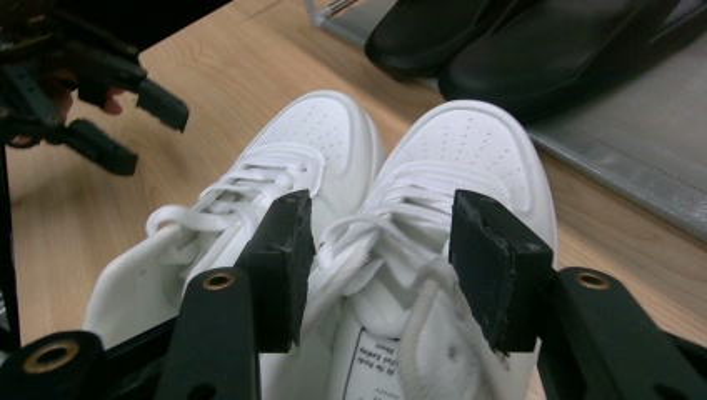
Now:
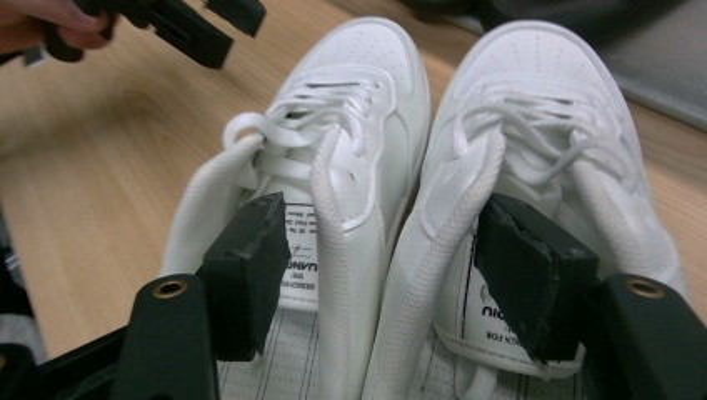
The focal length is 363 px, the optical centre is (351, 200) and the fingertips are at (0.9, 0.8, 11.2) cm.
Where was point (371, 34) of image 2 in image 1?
[322, 108]
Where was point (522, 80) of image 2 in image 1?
[435, 171]
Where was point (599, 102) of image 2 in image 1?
[503, 196]
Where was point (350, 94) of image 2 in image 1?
[270, 183]
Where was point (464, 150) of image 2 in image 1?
[327, 263]
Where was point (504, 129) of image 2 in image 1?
[379, 237]
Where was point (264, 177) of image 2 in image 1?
[200, 251]
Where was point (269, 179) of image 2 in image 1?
[203, 253]
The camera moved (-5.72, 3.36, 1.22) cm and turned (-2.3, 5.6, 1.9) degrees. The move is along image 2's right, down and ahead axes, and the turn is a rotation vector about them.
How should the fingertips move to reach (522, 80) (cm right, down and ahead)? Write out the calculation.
In image 1: (435, 171)
Lens distortion: small
Corrected for the turn = (435, 171) rotated by (2.3, -5.6, -1.9) degrees = (397, 155)
Shift in x = 397 − 522 = -125 px
Pixels from centre = 397 − 351 = 46 px
Depth = (focal length × move right − pixels from centre × move ahead) ÷ shift = (363 × (-5.72) − 46 × 1.22) ÷ (-125) = (-2076.36 − 56.12) ÷ (-125) = -2132.48 ÷ (-125) = 17.1 cm
Right of the camera = (x − centre x) × depth ÷ focal length = (522 − 351) × 17.1 ÷ 363 = 8.1 cm
Down from the camera = (y − centre y) × depth ÷ focal length = (80 − 200) × 17.1 ÷ 363 = -5.7 cm
Offset = (right, down, depth) − fingertips = (8.1, -5.7, 17.1) − (0.9, 0.8, 11.2) = (7.2, -6.5, 5.9) cm
Between the fingers? no
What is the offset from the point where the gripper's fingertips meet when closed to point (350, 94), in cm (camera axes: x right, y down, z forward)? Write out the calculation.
In image 1: (270, 183)
Lens distortion: small
Corrected for the turn = (270, 183) rotated by (2.3, -5.6, -1.9) degrees = (231, 171)
Shift in x = 231 − 350 = -119 px
Pixels from centre = 231 − 351 = -120 px
Depth = (focal length × move right − pixels from centre × move ahead) ÷ shift = (363 × (-5.72) − (-120) × 1.22) ÷ (-119) = (-2076.36 − (-146.4)) ÷ (-119) = -1929.96 ÷ (-119) = 16.2 cm
Right of the camera = (x − centre x) × depth ÷ focal length = (350 − 351) × 16.2 ÷ 363 = 0.0 cm
Down from the camera = (y − centre y) × depth ÷ focal length = (94 − 200) × 16.2 ÷ 363 = -4.7 cm
Offset = (right, down, depth) − fingertips = (0.0, -4.7, 16.2) − (0.9, 0.8, 11.2) = (-0.9, -5.5, 5.0) cm
Between the fingers? no
